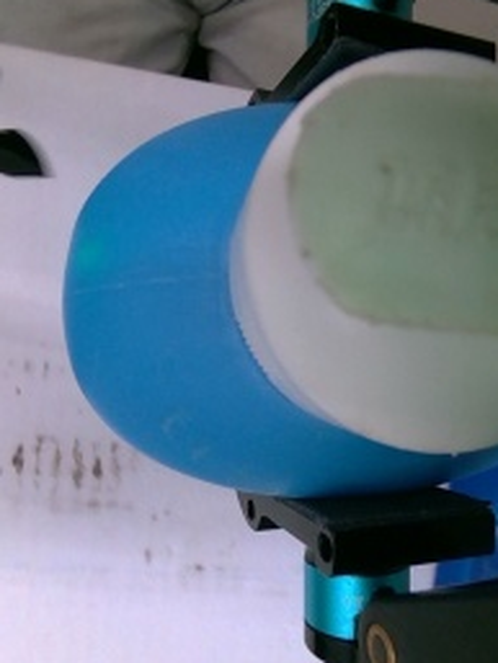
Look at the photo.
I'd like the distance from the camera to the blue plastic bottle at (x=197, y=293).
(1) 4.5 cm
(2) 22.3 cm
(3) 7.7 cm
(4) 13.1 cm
3
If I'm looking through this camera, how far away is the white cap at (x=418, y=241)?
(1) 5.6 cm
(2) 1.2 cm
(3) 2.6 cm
1
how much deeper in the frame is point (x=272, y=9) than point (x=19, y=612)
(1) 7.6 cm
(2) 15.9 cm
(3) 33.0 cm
2
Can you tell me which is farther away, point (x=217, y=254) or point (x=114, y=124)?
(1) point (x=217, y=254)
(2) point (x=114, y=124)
2
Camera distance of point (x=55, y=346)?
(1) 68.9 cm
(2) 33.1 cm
2
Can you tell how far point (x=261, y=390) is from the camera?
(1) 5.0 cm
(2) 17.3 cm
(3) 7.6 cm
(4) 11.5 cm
3
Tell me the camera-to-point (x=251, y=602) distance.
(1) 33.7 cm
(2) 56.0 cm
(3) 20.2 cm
1
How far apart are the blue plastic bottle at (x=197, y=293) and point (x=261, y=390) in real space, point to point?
1.6 cm
